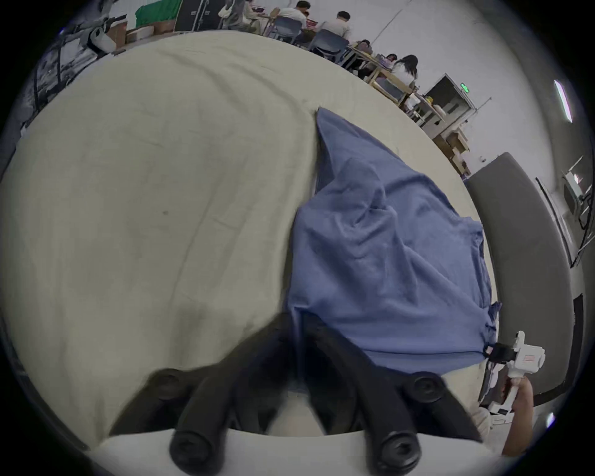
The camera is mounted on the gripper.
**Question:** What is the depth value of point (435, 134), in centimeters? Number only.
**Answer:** 411.6

